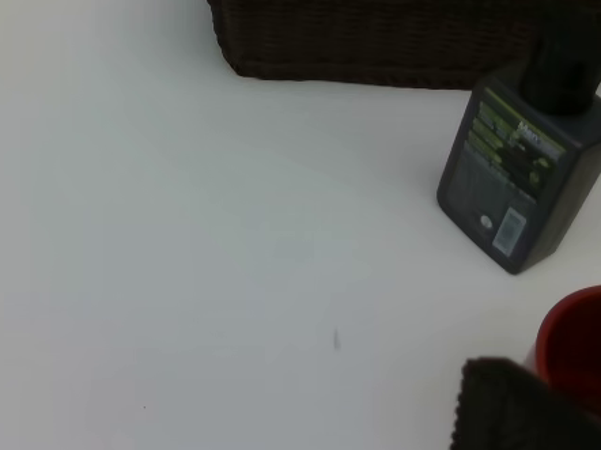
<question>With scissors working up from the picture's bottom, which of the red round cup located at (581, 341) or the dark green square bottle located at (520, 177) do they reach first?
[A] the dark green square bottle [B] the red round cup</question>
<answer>[B] the red round cup</answer>
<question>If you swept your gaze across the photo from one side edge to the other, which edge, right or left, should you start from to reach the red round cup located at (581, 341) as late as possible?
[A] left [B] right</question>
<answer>[A] left</answer>
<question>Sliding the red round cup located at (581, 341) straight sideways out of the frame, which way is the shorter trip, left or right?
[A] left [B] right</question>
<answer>[B] right</answer>
